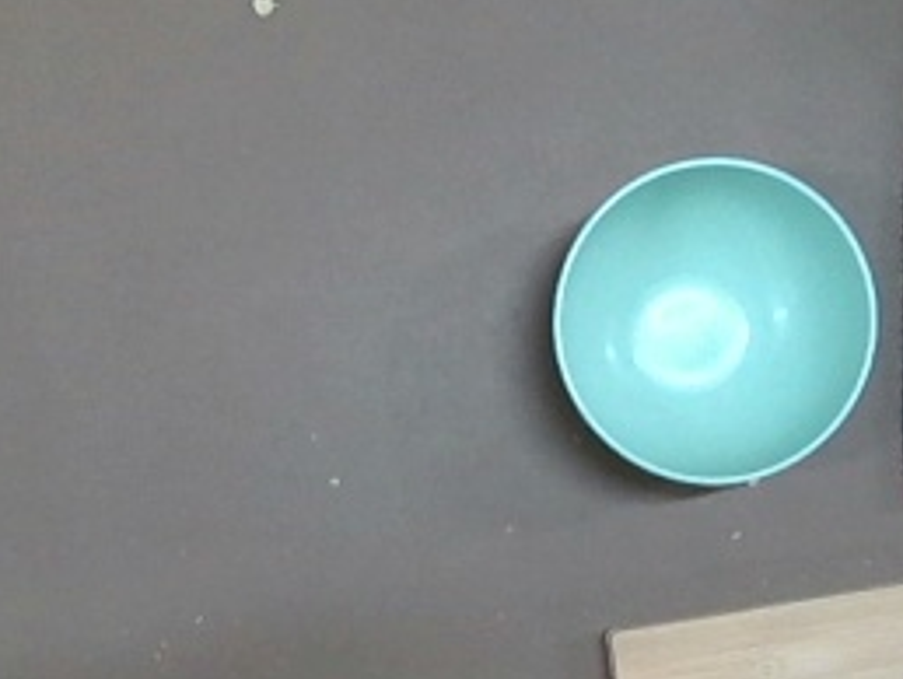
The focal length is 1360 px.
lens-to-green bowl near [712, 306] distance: 59.3 centimetres.
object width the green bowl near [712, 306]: 13.3 centimetres.
